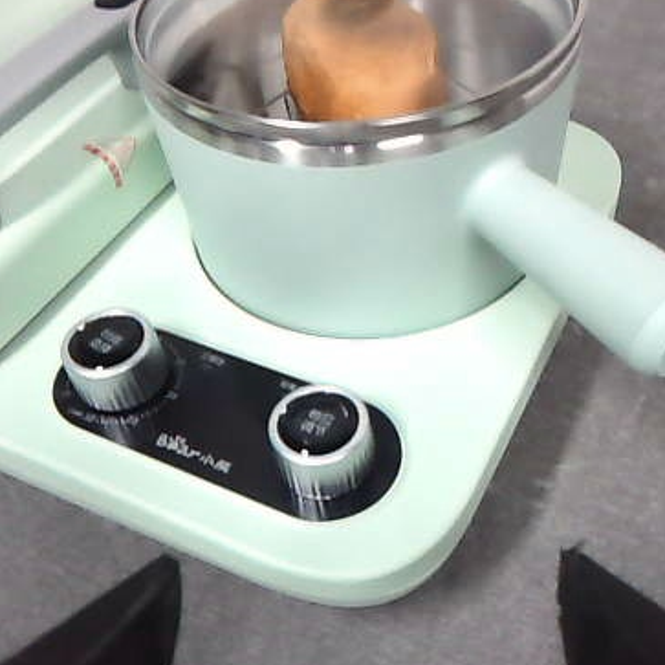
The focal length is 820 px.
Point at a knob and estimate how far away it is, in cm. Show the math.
Location: (116, 361)
Opposite edges: (93, 315), (138, 405)
Apparent size = √((138 − 93)² + (405 − 315)²) = 101 px
Physical size ≈ 3.7 cm
Distance from the camera = focal length × physical size / apparent size = 820 × 3.7 / 101 = 30.0 cm
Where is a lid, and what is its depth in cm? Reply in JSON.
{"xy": [506, 4], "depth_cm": 31.6}
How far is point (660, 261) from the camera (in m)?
0.233
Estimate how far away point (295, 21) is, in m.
0.305
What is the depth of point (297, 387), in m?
0.298
